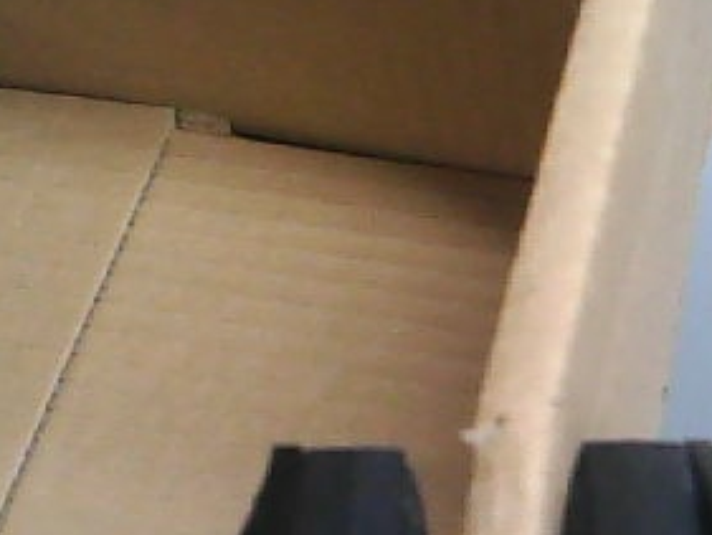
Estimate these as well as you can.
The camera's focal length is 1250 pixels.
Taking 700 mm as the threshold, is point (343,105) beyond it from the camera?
No
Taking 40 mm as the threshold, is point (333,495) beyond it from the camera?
Yes
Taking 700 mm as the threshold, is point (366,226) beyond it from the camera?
No
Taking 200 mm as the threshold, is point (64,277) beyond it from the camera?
Yes
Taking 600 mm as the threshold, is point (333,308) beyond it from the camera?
No
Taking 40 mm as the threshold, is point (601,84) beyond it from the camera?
Yes
